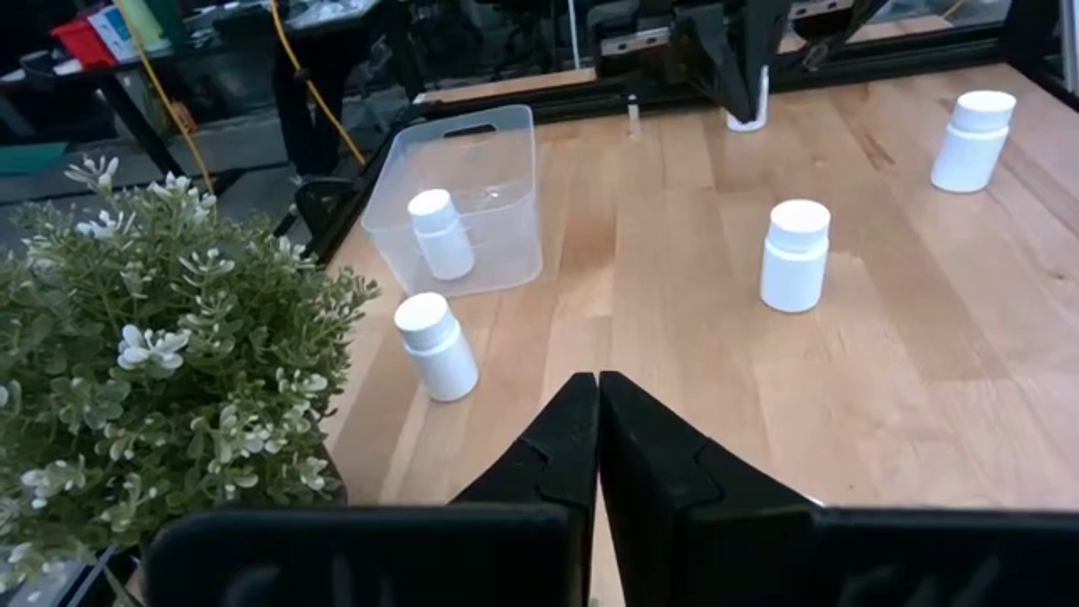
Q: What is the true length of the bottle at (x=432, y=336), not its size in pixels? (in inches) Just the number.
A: 3.1
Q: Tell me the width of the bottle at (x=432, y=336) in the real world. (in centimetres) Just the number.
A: 3.6
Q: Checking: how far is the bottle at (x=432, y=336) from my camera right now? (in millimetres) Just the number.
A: 349
